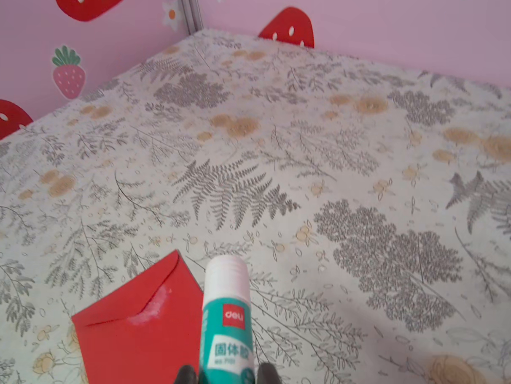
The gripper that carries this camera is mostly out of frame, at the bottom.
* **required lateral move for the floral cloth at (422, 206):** right
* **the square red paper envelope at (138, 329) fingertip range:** 173 mm
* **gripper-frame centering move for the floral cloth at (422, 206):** 186 mm to the right, 20 mm down
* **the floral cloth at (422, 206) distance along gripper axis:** 186 mm
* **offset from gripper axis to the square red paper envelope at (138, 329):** 77 mm to the left, 100 mm down
